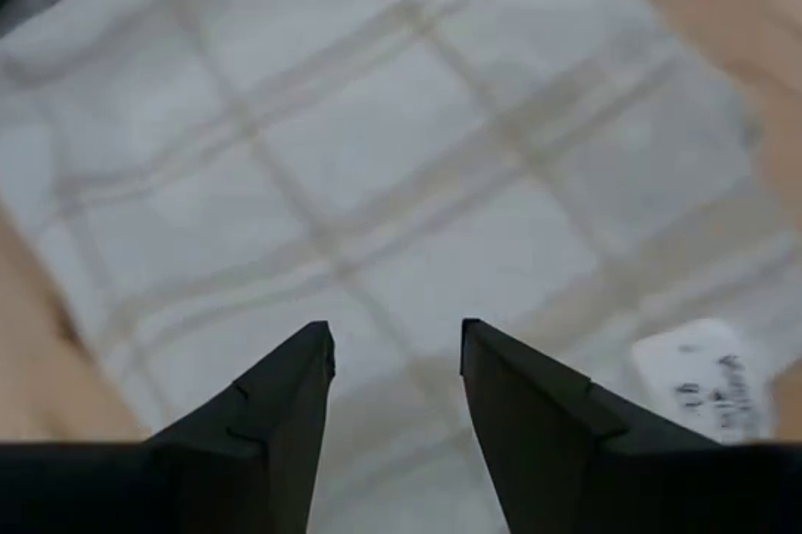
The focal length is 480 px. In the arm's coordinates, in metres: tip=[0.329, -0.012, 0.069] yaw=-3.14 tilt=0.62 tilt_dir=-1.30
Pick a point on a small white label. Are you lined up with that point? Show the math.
Small white label: at (694, 373)
Going straight down, the gripper lands at: (417, 363)
Error right in the image ≈ 0.099 m
Error up in the image ≈ -0.004 m
Image right, in the arm's axes = (cos(yaw), sin(yaw)) = (cos(-3.14), sin(-3.14)) = (-1.000, -0.002)
Image up, in the arm's axes = (-sin(yaw), cos(yaw)) = (0.002, -1.000)
Move = error right × image right + error up × image up = 0.099 × (-1.000, -0.002) + (-0.004) × (0.002, -1.000) = (-0.099, 0.004) m
Goal = tip + move = (0.329, -0.012) + (-0.099, 0.004) = (0.230, -0.008) m
Length of the move = √((-0.099)² + 0.004²) = 0.099 m
Lined up (within 0.02 m)? 0.099 ≥ 0.02, so no
